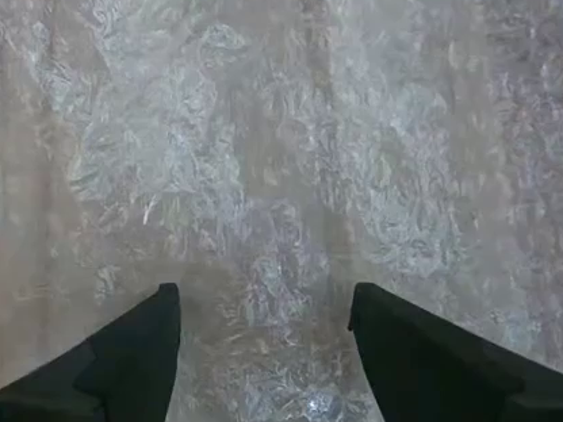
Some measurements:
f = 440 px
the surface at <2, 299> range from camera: 10.2 centimeters
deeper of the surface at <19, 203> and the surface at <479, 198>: The surface at <479, 198>
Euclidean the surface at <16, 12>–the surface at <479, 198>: 14.0 centimeters
